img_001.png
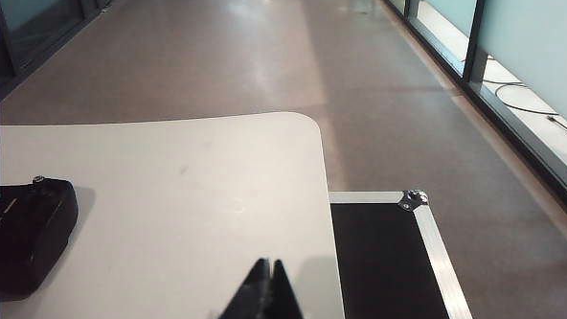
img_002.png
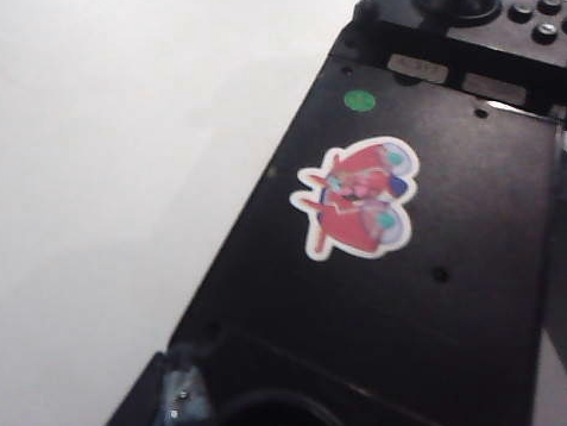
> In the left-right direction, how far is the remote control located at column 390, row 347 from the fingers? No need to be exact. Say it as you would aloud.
five centimetres to the right
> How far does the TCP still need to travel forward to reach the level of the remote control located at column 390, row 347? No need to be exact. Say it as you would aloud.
three centimetres
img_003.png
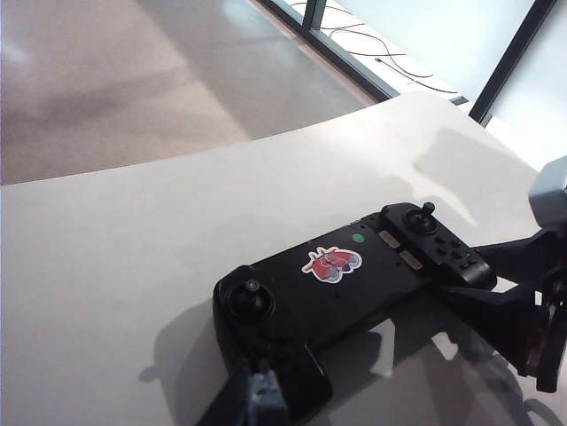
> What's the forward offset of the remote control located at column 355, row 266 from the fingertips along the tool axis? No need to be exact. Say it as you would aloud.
twenty centimetres
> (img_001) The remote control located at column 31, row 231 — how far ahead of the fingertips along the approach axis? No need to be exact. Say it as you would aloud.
eighteen centimetres
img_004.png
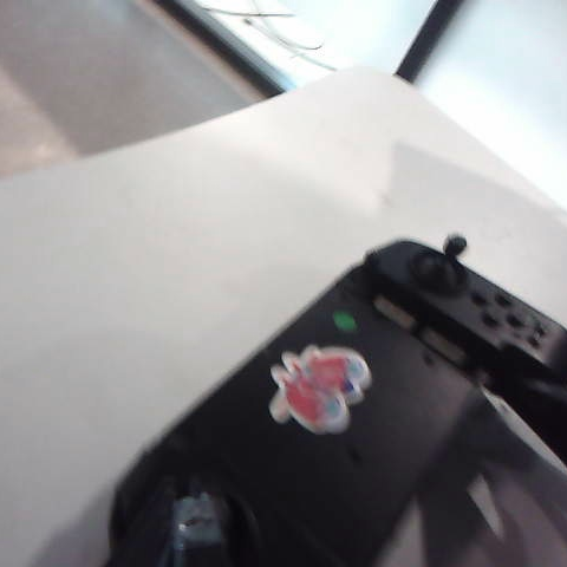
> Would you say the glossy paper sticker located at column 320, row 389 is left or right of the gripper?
right
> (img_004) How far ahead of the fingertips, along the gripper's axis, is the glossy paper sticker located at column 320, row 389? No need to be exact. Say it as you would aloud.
eleven centimetres
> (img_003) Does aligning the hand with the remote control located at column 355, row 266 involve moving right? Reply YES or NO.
YES
